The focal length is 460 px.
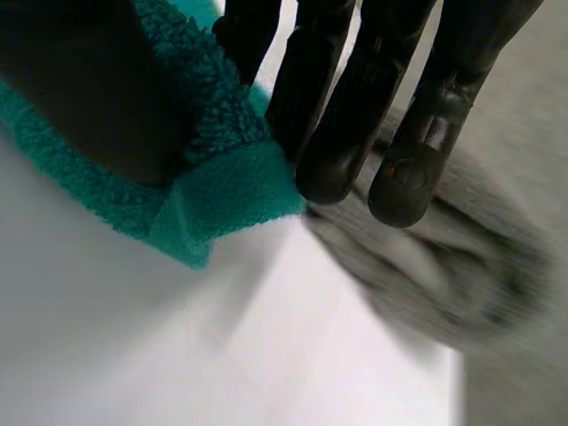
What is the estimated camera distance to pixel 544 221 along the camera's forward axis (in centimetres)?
65.5

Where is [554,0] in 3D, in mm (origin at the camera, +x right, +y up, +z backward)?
(309, 243, -533)

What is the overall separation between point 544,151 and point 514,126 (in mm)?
52

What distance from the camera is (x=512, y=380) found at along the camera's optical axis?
803 millimetres

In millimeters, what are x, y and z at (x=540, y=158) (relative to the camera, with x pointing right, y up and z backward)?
(340, 73, -617)

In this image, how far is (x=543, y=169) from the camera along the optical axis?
0.623m

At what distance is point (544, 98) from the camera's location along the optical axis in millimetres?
583

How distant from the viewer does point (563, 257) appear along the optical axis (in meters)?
0.669

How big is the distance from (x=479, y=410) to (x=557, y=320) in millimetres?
254

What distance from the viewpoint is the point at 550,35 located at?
550mm

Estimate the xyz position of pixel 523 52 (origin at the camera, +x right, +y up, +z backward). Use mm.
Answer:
(292, 196, -567)

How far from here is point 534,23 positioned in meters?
0.549

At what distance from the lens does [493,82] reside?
592 millimetres

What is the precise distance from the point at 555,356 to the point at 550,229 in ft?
0.780

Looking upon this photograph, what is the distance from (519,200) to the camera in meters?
0.653
